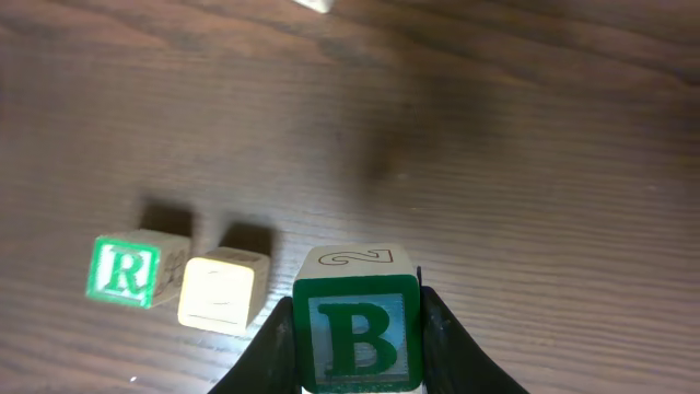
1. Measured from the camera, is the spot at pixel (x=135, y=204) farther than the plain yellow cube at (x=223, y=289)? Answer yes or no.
yes
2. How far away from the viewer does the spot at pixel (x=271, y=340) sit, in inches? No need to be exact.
3
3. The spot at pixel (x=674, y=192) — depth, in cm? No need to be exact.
17
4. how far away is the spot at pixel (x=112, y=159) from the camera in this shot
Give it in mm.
185
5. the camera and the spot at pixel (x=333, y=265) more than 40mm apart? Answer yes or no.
yes
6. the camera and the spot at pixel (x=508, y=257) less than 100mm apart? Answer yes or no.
no
